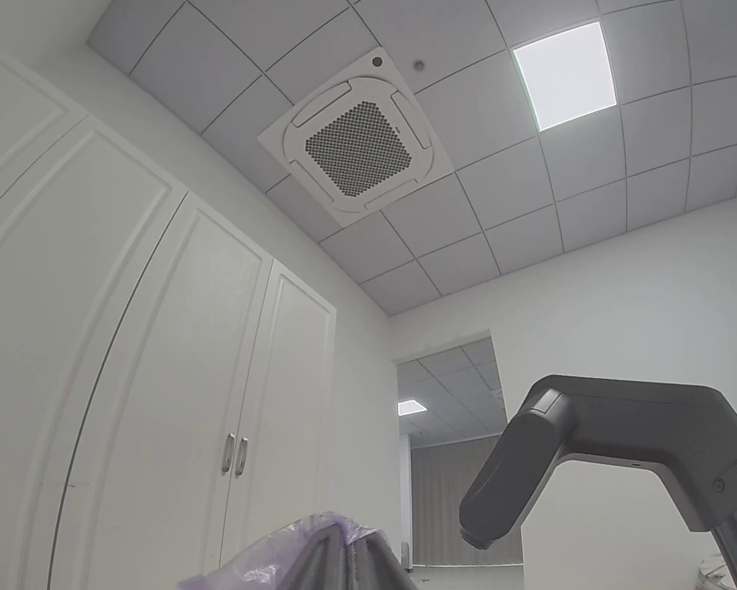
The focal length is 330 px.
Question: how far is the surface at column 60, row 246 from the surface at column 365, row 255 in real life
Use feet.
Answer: 8

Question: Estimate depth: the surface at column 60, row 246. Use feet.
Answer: 2

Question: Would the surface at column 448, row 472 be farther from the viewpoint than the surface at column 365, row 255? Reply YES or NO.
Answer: YES

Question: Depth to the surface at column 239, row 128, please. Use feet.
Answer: 6

